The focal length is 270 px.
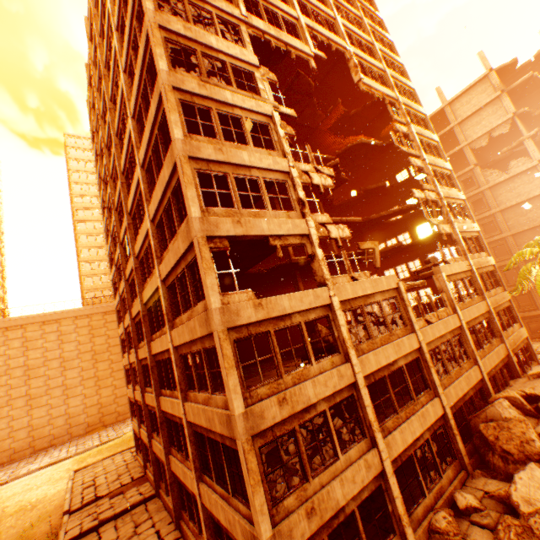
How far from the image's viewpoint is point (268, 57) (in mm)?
16500

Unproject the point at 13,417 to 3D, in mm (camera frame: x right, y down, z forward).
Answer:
(-34084, 19597, 35938)

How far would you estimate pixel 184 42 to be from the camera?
1120 centimetres

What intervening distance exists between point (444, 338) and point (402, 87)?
23239 mm

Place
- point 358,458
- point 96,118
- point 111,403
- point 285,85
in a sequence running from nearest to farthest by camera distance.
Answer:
point 358,458
point 285,85
point 96,118
point 111,403

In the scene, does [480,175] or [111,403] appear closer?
[480,175]

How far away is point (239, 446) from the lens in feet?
24.2

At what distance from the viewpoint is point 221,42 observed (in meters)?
12.3

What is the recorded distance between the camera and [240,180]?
1214 cm

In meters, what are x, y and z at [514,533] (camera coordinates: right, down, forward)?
(7.63, 8.23, 8.43)

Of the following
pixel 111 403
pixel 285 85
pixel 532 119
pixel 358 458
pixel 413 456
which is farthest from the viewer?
pixel 111 403

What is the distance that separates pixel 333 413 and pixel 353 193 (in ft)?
44.7

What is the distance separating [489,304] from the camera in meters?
19.1

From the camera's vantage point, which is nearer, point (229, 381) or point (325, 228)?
point (229, 381)

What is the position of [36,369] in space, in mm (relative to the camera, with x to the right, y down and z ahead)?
(-33347, 14292, 38594)

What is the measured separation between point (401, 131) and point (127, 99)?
63.0 feet

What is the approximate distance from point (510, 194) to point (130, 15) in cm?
3935

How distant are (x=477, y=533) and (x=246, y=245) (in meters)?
13.1

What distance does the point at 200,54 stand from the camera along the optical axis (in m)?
11.5

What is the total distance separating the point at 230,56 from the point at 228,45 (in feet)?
1.75

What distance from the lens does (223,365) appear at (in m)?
7.74

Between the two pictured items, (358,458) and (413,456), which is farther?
(413,456)

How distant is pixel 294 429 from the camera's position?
835 centimetres
